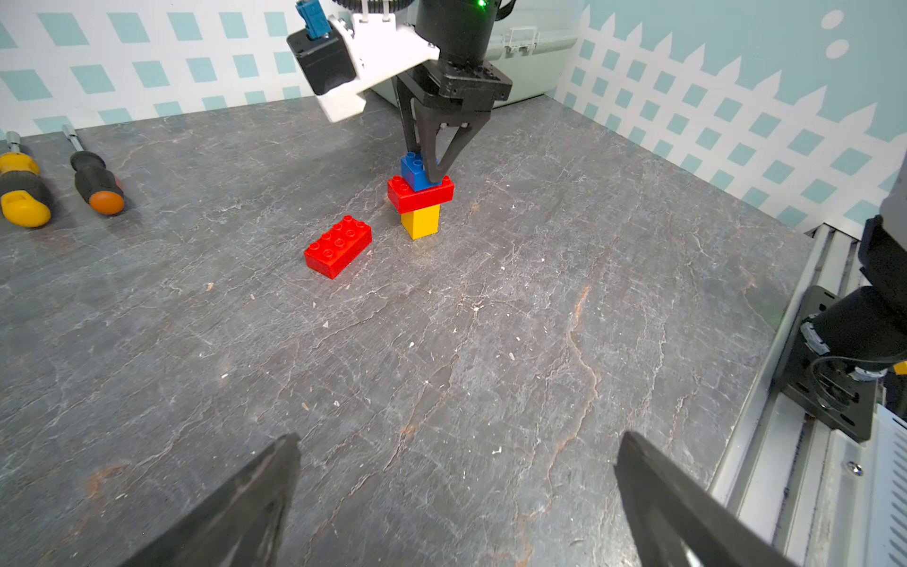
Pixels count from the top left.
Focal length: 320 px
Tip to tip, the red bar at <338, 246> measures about 7 centimetres.
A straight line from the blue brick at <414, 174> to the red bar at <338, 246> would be 10 centimetres long.
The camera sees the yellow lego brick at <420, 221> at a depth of 34 centimetres.
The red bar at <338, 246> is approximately 4 centimetres in width.
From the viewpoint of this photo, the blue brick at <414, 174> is 30 centimetres away.
